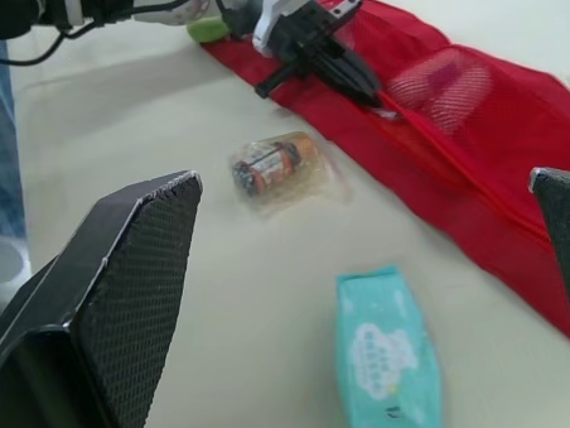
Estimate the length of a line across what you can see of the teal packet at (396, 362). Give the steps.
Physical span ≈ 5.1 cm
Endpoints: (338, 371), (436, 357)
Span in the image = √((436 - 338)² + (371 - 357)²) = 99 px
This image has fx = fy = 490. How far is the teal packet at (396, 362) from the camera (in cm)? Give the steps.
Depth = focal length · physical span / span in the image = 490 · 5.1 / 99 = 25.2 cm
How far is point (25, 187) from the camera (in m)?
0.380
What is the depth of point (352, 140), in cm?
39.4
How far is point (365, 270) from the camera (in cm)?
31.6
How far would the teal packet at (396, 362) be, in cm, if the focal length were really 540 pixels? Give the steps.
Depth = focal length · physical span / span in the image = 540 · 5.1 / 99 = 27.8 cm
